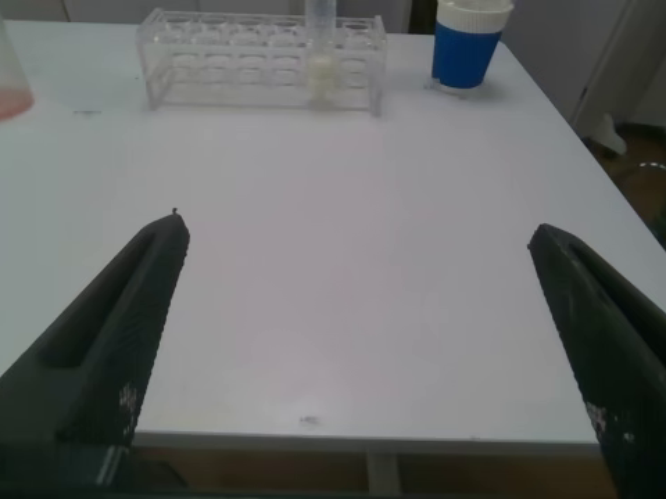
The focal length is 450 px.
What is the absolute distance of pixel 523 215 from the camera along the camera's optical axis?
1.191ft

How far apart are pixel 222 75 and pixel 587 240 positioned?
1.249 feet

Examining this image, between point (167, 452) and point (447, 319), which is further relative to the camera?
point (447, 319)

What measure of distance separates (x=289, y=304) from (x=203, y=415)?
86mm

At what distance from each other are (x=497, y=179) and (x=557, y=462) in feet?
0.770

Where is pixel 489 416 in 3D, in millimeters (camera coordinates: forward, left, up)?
(237, -82, -88)

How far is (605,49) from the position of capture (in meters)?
1.436

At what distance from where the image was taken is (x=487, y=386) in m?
0.251

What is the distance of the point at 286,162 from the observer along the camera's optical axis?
0.399 m

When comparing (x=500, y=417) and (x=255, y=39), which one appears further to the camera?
(x=255, y=39)

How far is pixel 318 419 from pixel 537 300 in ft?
0.546

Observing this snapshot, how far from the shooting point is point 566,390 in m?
0.252

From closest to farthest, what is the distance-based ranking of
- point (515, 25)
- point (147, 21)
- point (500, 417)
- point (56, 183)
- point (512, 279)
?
point (500, 417) < point (512, 279) < point (56, 183) < point (147, 21) < point (515, 25)

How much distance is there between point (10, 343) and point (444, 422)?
250 millimetres

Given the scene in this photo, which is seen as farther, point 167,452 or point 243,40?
point 243,40

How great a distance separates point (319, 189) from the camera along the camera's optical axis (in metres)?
0.375

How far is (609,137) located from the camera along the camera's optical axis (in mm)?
1709

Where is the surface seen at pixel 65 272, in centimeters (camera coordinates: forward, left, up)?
(29.5, 17.9, -1.5)

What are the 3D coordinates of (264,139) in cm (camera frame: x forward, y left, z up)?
(42.6, 6.5, 10.4)

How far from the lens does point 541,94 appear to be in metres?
0.520

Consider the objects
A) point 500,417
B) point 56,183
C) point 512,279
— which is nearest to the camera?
point 500,417

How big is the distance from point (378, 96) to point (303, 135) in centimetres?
9.3

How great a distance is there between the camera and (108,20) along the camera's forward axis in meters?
1.297
